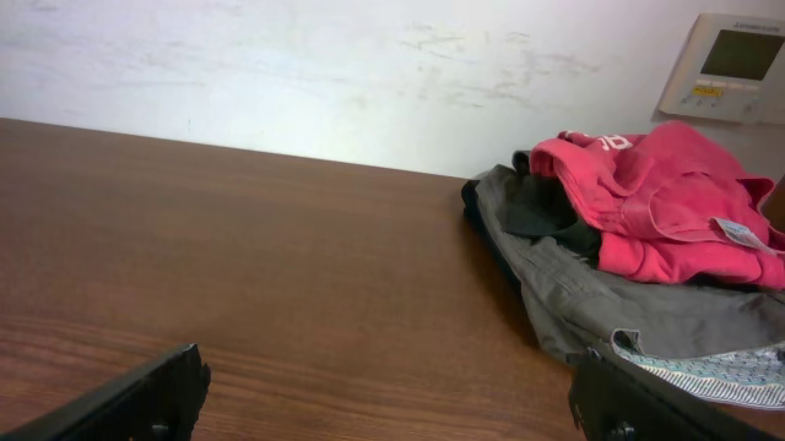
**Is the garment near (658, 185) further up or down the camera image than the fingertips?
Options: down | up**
up

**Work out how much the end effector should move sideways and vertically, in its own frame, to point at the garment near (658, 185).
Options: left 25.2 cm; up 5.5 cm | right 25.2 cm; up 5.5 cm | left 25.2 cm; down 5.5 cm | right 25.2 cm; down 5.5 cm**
right 25.2 cm; down 5.5 cm

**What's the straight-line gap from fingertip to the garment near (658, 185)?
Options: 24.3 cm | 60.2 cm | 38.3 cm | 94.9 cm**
38.3 cm

